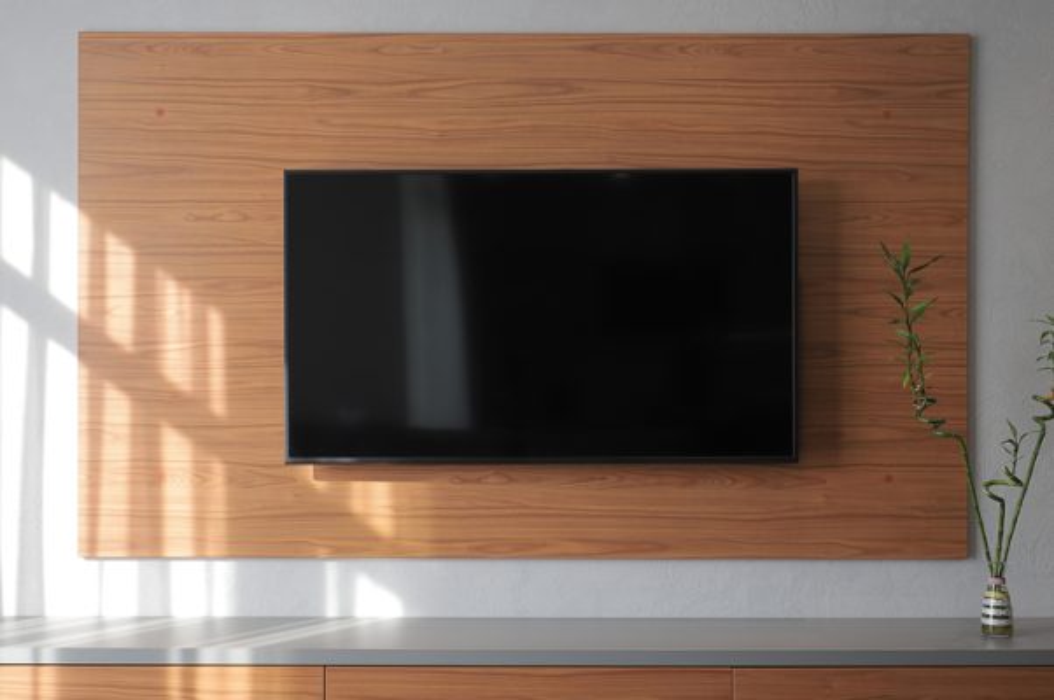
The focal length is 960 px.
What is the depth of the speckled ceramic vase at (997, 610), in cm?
217.2
